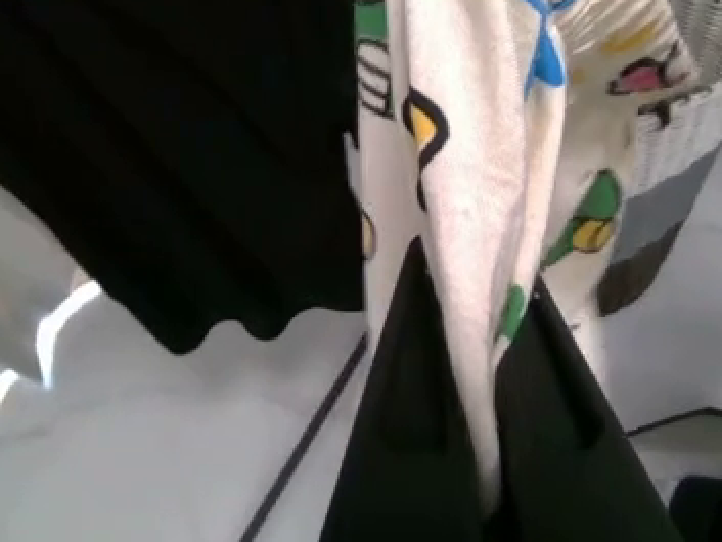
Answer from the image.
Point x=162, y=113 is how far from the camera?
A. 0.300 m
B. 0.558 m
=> B.
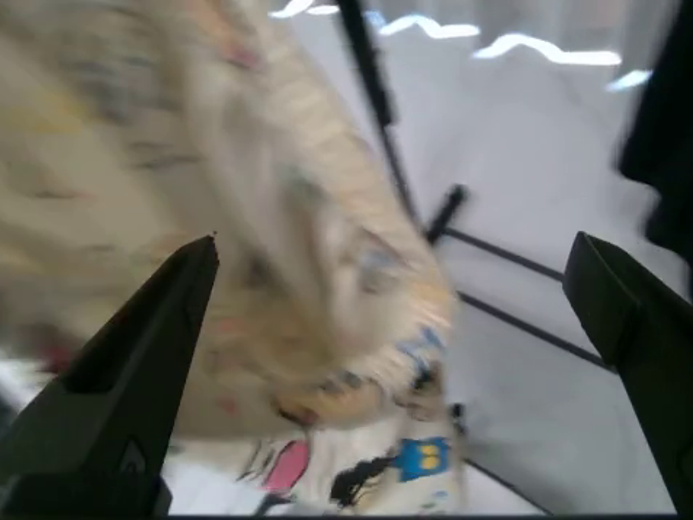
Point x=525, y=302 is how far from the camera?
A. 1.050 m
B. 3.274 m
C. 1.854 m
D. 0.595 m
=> A.
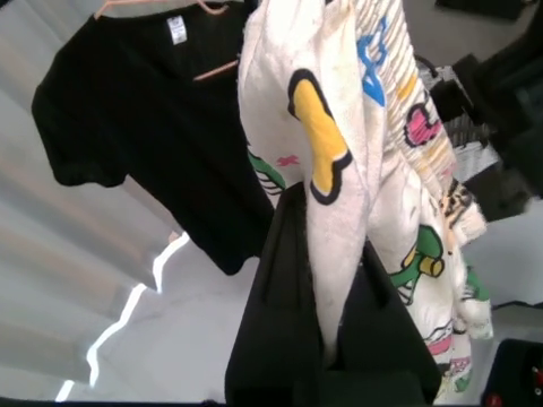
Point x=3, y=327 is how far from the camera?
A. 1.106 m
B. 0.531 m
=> A.
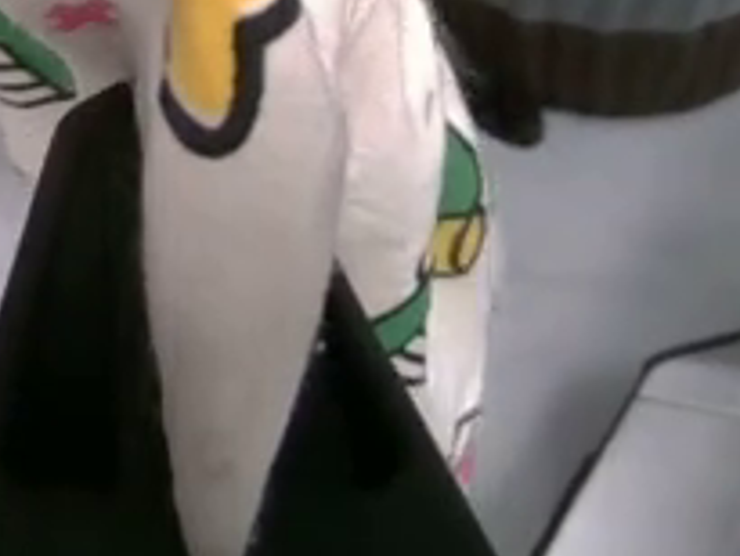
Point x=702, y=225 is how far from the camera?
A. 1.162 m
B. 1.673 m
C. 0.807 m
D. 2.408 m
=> A.
